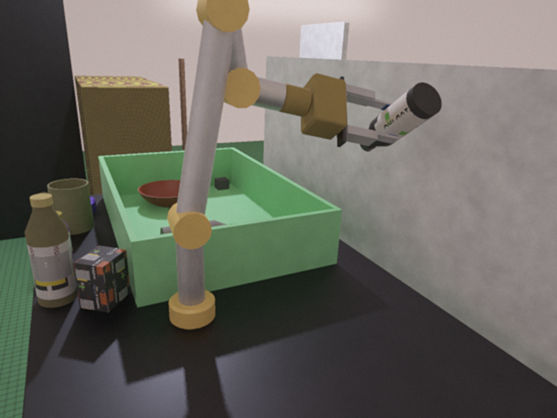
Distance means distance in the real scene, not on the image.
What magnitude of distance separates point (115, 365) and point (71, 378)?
2.15 inches

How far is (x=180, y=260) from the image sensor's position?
1.996ft

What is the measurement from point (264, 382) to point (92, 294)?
1.049 ft

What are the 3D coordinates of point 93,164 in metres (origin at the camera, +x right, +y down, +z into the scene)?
(-0.958, -0.229, 2.125)

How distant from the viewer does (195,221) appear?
578 millimetres

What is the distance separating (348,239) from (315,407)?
56.9 centimetres

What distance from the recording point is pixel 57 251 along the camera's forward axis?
64.9cm

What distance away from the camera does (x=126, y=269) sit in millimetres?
703

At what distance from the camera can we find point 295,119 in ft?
3.908

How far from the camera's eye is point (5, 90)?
2.390 meters

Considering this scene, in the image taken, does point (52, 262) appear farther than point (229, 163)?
No

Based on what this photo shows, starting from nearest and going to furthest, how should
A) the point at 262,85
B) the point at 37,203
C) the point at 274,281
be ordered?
the point at 262,85, the point at 37,203, the point at 274,281

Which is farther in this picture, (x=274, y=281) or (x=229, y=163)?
(x=229, y=163)

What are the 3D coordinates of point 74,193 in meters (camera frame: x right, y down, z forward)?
(-0.453, -0.035, 0.912)

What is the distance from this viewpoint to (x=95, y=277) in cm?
64.7

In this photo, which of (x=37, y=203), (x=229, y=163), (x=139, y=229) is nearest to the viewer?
(x=37, y=203)

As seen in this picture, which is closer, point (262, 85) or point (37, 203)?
point (262, 85)

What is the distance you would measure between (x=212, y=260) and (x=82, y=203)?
1.331ft

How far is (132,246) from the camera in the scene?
645mm

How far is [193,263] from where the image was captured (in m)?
0.609

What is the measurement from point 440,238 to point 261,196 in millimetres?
517

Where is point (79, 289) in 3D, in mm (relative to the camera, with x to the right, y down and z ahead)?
(-322, 130, 663)

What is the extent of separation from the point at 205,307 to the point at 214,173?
2.375 feet
